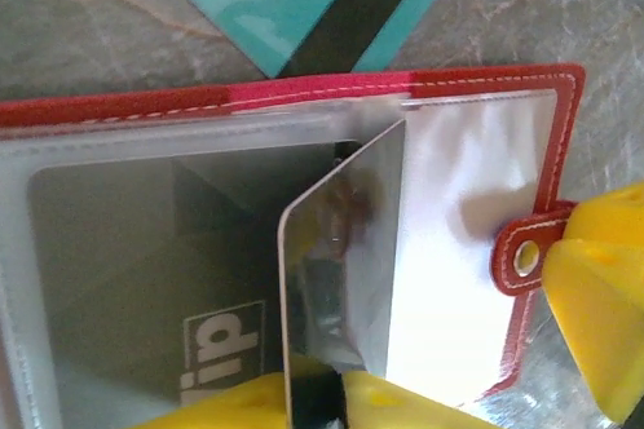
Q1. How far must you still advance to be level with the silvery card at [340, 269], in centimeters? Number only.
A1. 0.9

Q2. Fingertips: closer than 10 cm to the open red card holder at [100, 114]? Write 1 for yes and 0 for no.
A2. 1

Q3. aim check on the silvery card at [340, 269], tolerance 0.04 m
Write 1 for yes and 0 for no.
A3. 1

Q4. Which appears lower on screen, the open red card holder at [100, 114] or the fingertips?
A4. the fingertips

